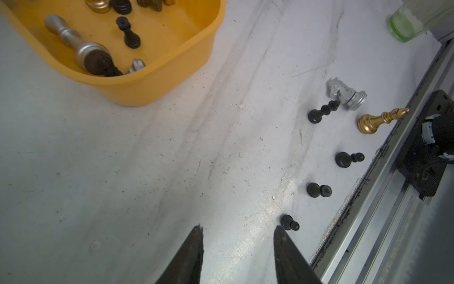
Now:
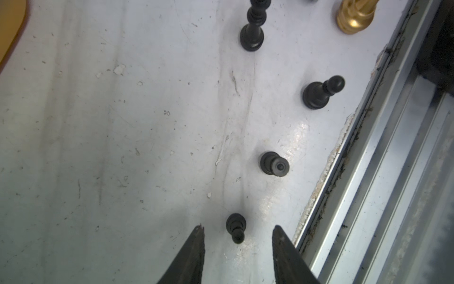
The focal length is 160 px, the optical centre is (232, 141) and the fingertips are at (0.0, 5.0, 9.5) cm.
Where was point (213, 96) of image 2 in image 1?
[288, 139]
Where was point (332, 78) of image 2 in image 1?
[357, 153]
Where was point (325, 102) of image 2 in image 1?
[348, 165]
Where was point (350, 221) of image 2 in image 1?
[351, 248]
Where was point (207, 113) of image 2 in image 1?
[283, 147]
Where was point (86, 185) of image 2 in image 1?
[204, 164]
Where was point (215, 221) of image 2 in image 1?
[273, 215]
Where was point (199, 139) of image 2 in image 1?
[275, 161]
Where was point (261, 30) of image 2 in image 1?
[323, 116]
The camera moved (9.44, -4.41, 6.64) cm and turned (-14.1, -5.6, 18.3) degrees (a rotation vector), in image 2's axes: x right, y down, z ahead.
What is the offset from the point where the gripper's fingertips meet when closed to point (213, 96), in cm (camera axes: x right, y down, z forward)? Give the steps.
Match in image 1: (288, 139)
Lens distortion: small
Corrected for the turn = (288, 139) rotated by (14.1, 5.6, -18.3) degrees = (299, 76)
Shift in x = 299 - 213 = 86 px
Pixels from centre = 299 - 232 = 67 px
Depth = (focal length · move right - pixels from centre · move ahead) / shift = (160 · 9.44 - 67 · 6.64) / 86 = (1510.4 - 444.88) / 86 = 1065.52 / 86 = 12.4 cm
Right of the camera ≈ -1.5 cm
Down from the camera ≈ -3.3 cm
From the fingertips = (right, down, depth) - fingertips = (-1.5, -3.3, 12.4) - (0.0, 5.0, 9.5) = (-1.5, -8.3, 2.9) cm
Would closing now pinch that exact spot? no
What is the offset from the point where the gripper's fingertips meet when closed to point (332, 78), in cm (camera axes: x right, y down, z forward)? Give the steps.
Match in image 1: (357, 153)
Lens distortion: small
Corrected for the turn = (357, 153) rotated by (14.1, 5.6, -18.3) degrees = (381, 65)
Shift in x = 381 - 332 = 49 px
Pixels from centre = 381 - 232 = 149 px
Depth = (focal length · move right - pixels from centre · move ahead) / shift = (160 · 9.44 - 149 · 6.64) / 49 = (1510.4 - 989.36) / 49 = 521.04 / 49 = 10.6 cm
Right of the camera ≈ 6.6 cm
Down from the camera ≈ -3.9 cm
From the fingertips = (right, down, depth) - fingertips = (6.6, -3.9, 10.6) - (0.0, 5.0, 9.5) = (6.6, -8.9, 1.1) cm
Would closing now pinch that exact spot? no
